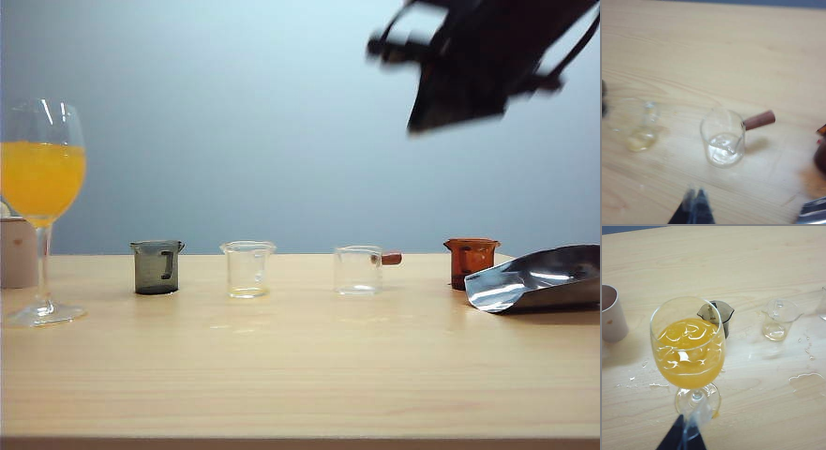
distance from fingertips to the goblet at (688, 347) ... 12 cm
